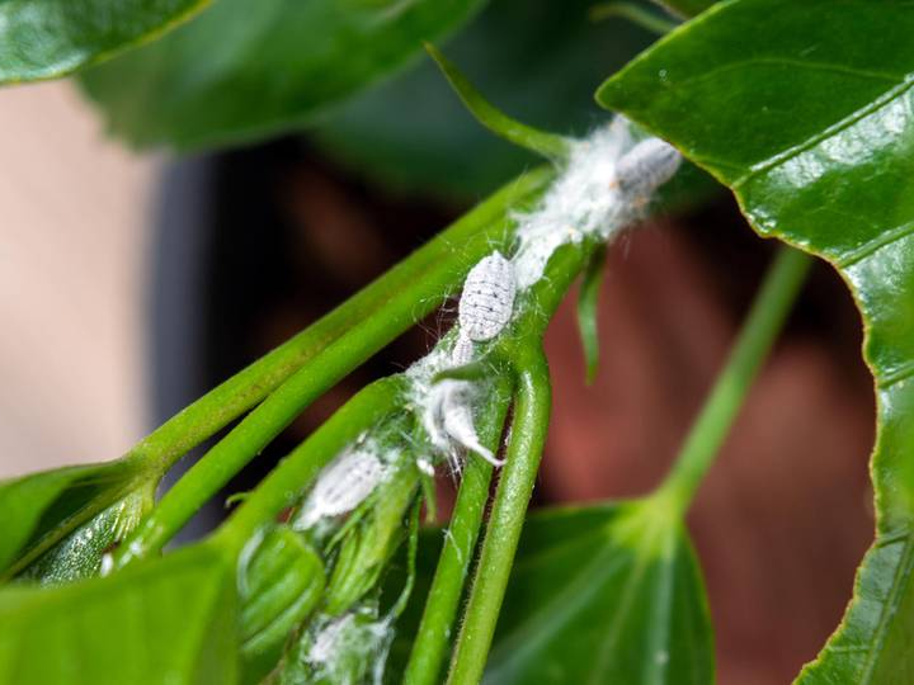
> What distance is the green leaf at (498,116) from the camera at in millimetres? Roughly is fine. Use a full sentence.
The range from the camera to the green leaf at (498,116) is 74 mm.
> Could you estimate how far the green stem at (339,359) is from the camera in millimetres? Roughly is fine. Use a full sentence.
In this image, the depth of the green stem at (339,359) is roughly 68 mm.
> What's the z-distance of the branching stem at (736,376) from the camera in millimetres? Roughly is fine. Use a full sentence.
Seen from the camera, the branching stem at (736,376) lies at a depth of 97 mm.
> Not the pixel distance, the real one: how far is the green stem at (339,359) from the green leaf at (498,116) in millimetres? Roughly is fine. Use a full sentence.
As the crow flies, the green stem at (339,359) to the green leaf at (498,116) is 13 mm.
